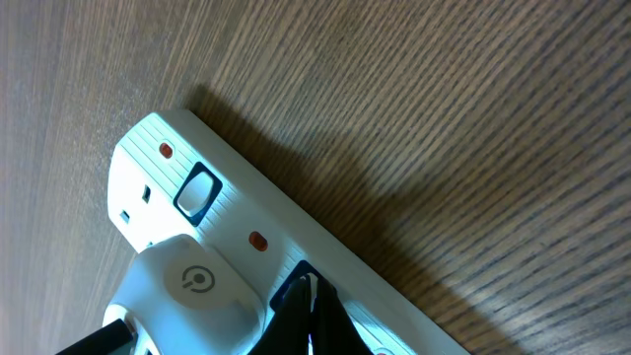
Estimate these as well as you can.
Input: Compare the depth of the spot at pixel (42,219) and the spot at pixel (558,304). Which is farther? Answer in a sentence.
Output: The spot at pixel (42,219) sits farther back.
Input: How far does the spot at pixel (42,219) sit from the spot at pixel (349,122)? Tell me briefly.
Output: approx 12.6in
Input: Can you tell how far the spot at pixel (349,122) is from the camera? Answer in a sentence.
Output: The camera is 4.1in from the spot at pixel (349,122).
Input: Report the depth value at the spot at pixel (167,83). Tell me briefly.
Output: Somewhere near 5.9in.
